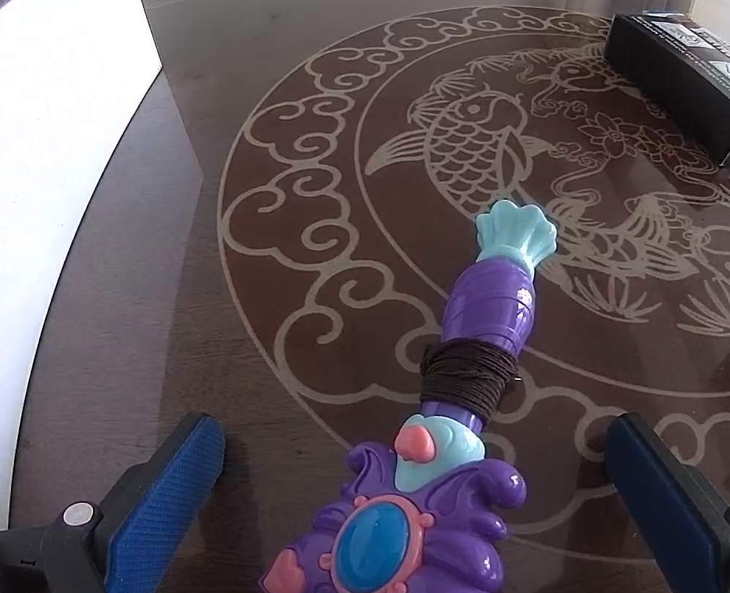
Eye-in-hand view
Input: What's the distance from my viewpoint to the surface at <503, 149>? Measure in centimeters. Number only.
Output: 16.6
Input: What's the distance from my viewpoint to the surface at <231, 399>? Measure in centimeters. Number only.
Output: 12.1
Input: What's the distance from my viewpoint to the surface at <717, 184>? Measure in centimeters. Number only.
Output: 15.0
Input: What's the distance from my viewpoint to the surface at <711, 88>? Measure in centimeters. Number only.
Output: 14.6
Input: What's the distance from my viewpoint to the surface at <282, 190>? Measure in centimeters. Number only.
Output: 16.4
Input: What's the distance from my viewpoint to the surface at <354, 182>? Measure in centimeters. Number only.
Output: 16.2
